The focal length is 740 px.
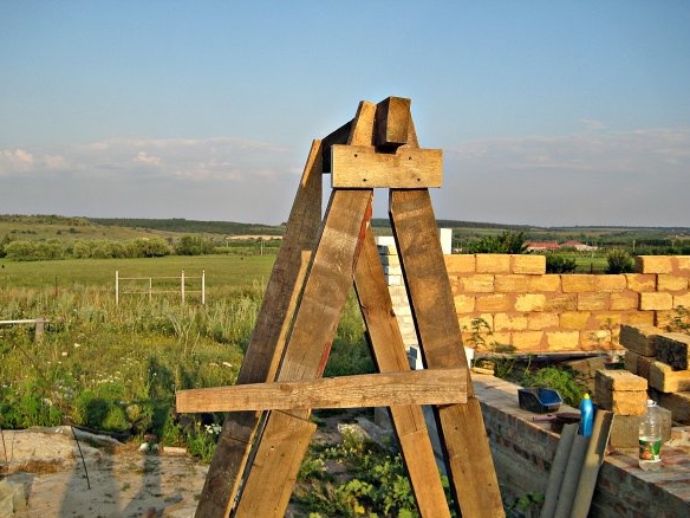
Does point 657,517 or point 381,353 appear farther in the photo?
point 657,517

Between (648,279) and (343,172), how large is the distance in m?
9.05

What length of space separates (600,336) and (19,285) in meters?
26.6

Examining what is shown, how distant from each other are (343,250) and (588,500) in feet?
8.97

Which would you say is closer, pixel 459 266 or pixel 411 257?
pixel 411 257

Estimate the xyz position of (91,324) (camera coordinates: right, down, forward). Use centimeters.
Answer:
(-488, 126, 1417)

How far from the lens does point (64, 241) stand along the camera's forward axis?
221ft

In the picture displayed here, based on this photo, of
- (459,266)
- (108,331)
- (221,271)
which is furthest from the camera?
(221,271)

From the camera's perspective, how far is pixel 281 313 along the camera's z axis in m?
3.36

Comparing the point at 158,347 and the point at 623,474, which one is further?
the point at 158,347

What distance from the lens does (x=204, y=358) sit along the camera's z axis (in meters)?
11.2

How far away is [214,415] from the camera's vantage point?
27.1 ft

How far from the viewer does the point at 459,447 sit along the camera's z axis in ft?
10.1

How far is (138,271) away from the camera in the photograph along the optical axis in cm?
4393

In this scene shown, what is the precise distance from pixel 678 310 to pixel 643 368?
4245 millimetres

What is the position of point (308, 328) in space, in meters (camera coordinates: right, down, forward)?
(-0.14, 0.27, 2.92)

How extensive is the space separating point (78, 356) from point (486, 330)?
242 inches

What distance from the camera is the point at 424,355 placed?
3.05 meters

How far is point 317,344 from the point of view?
2924mm

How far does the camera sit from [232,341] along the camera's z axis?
44.1 ft

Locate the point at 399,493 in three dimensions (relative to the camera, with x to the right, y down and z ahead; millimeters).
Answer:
(429, 1831, 5781)

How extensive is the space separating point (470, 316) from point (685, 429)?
4.41m

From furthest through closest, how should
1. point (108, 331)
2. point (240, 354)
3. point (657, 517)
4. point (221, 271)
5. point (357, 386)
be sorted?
1. point (221, 271)
2. point (108, 331)
3. point (240, 354)
4. point (657, 517)
5. point (357, 386)
